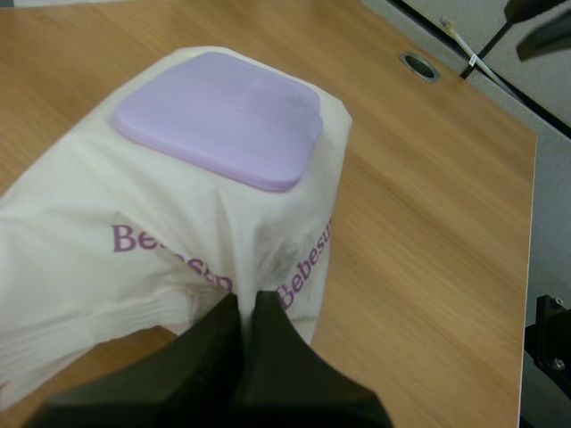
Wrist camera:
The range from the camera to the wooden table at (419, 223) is twenty-nine centimetres.
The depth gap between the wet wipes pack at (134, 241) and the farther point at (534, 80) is forty-two centimetres.
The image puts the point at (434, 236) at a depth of twenty-nine centimetres.
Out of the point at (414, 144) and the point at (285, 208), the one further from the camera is the point at (414, 144).
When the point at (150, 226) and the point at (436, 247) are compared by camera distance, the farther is the point at (436, 247).
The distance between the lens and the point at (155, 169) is thirteen centimetres.
